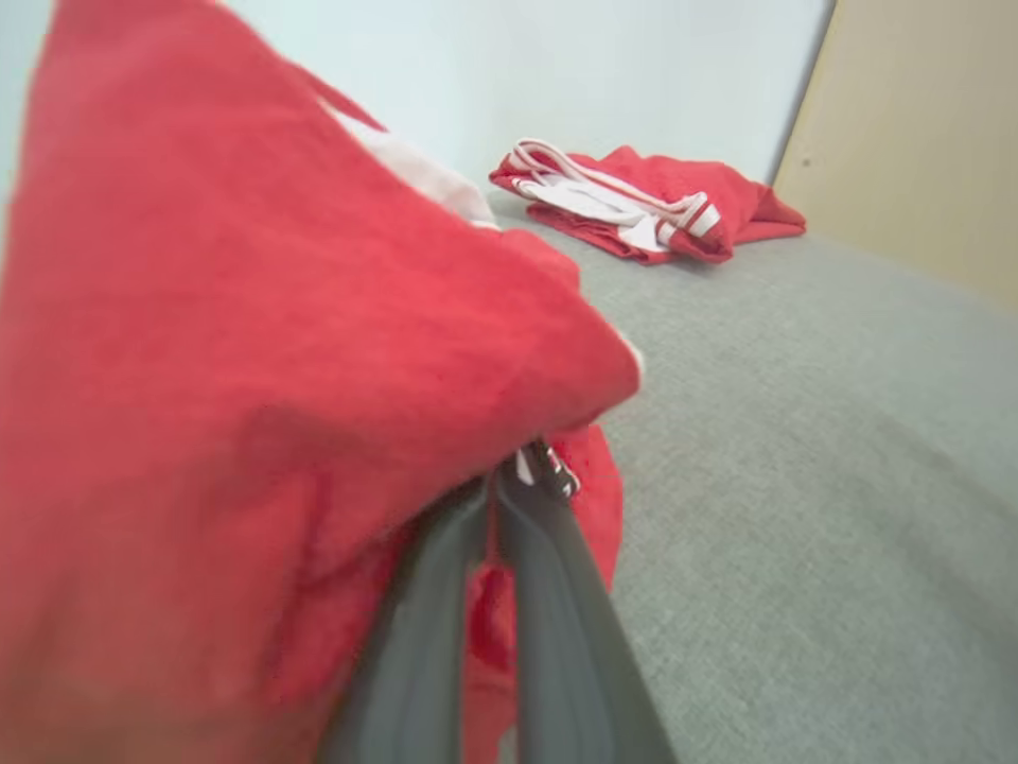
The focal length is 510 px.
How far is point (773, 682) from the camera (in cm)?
13.3
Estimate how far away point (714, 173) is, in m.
0.358
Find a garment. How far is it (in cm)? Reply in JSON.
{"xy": [659, 208], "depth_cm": 31.0}
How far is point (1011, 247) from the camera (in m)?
0.836
